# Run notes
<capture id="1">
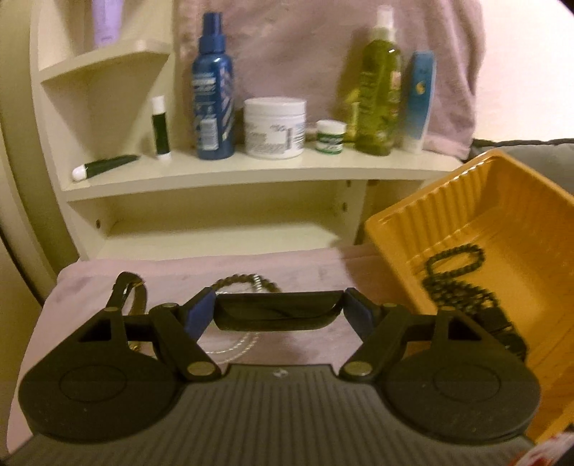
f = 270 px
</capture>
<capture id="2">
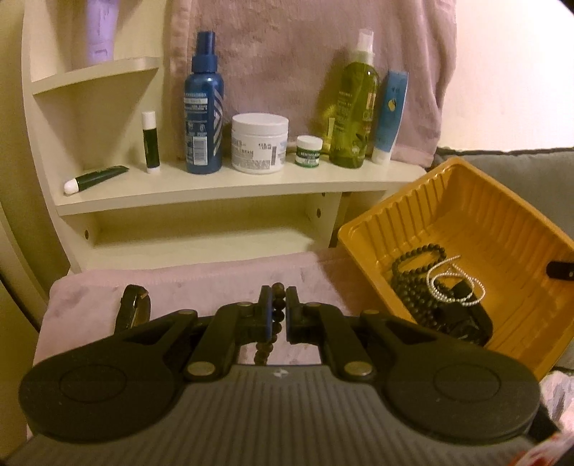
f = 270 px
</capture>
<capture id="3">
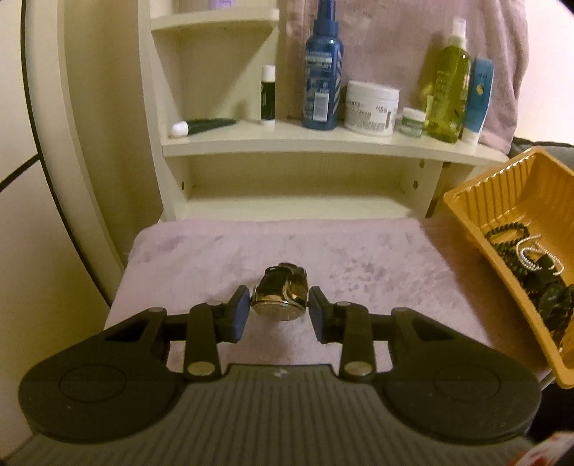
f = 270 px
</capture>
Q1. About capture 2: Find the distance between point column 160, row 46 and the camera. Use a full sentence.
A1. Relative to the camera, point column 160, row 46 sits at a depth of 22.9 centimetres.

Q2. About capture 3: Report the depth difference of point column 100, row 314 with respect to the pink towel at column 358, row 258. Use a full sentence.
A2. Depth-wise, point column 100, row 314 exceeds the pink towel at column 358, row 258 by 16.2 centimetres.

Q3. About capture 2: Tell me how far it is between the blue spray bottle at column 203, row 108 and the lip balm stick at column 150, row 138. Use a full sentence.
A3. The actual distance between the blue spray bottle at column 203, row 108 and the lip balm stick at column 150, row 138 is close to 6.8 centimetres.

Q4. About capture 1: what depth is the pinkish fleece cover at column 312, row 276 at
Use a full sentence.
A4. The pinkish fleece cover at column 312, row 276 sits 25.9 centimetres from the camera.

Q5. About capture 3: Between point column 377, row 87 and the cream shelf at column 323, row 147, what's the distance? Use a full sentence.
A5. The estimated distance from the cream shelf at column 323, row 147 to point column 377, row 87 is 9.7 centimetres.

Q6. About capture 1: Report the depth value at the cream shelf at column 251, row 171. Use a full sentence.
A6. The camera is separated from the cream shelf at column 251, row 171 by 24.0 centimetres.

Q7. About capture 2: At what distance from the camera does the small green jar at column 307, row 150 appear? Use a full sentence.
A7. Relative to the camera, the small green jar at column 307, row 150 sits at a depth of 30.3 centimetres.

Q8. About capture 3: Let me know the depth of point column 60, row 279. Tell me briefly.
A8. The depth of point column 60, row 279 is 30.6 centimetres.

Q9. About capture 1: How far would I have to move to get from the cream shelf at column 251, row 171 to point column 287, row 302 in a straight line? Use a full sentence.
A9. Measured in 3D, the distance from the cream shelf at column 251, row 171 to point column 287, row 302 is 14.4 centimetres.

